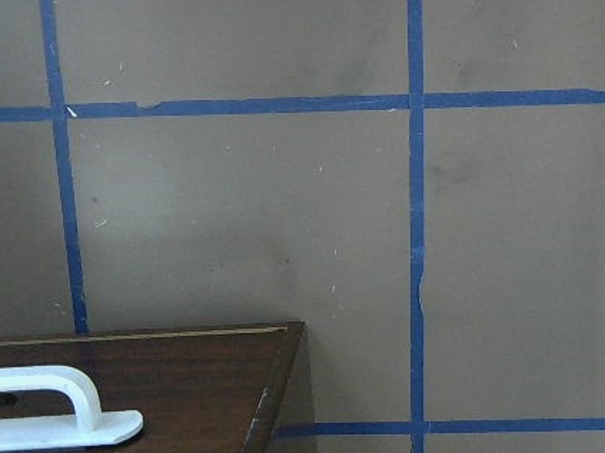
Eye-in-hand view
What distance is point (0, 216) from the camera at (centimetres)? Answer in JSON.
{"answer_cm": 48.9}

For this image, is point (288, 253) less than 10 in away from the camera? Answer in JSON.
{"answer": false}

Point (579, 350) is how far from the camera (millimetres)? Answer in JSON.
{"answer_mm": 466}

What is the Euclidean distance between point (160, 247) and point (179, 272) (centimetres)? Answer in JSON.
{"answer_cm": 2.2}

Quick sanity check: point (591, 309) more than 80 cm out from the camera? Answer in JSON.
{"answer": false}

